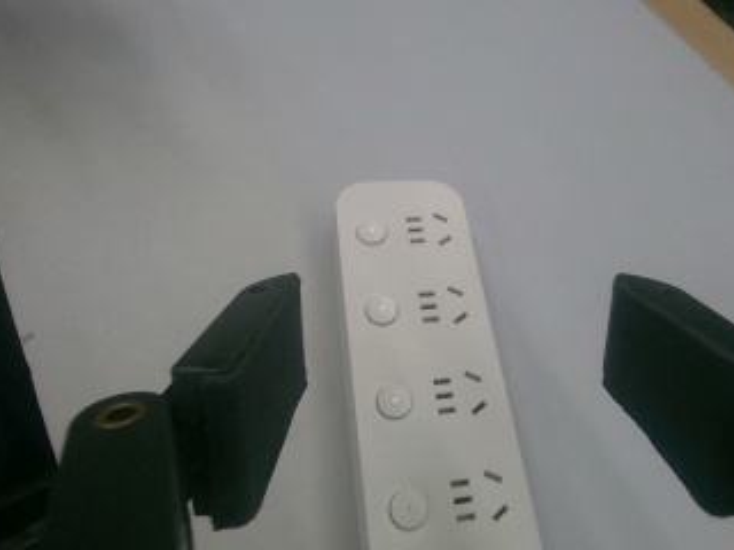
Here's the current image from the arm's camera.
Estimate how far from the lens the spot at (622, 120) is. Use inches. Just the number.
14.0
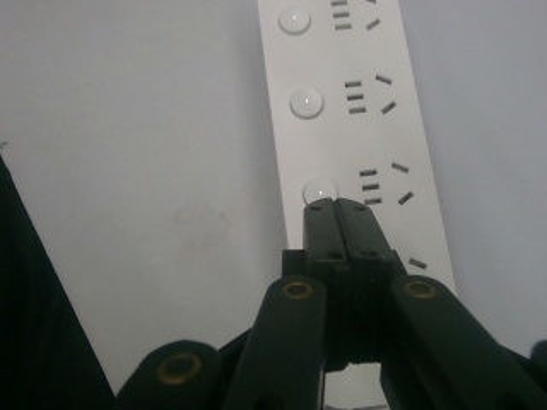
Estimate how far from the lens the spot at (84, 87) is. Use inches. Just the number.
8.2
